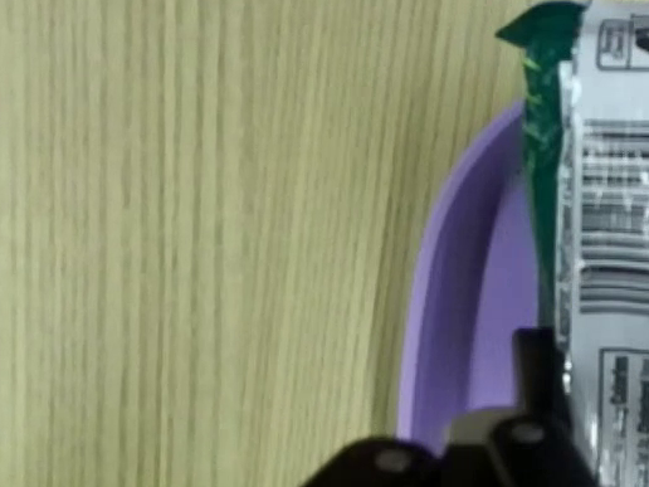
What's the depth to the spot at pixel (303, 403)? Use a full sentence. The distance between the lens and the spot at pixel (303, 403) is 25.5 cm.
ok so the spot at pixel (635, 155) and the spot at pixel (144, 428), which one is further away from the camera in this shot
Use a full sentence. When the spot at pixel (635, 155) and the spot at pixel (144, 428) are compared by camera distance, the farther is the spot at pixel (144, 428).
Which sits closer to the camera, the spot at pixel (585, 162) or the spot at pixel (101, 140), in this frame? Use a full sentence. Comparing the spot at pixel (585, 162) and the spot at pixel (101, 140), the smaller distance from the camera belongs to the spot at pixel (585, 162).
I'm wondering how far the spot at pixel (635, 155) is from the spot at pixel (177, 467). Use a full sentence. The segment joining the spot at pixel (177, 467) and the spot at pixel (635, 155) has a length of 16.8 cm.
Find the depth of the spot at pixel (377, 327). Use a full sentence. From the lens, the spot at pixel (377, 327) is about 25.0 cm away.
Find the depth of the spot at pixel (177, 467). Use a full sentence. The distance between the lens and the spot at pixel (177, 467) is 26.0 cm.
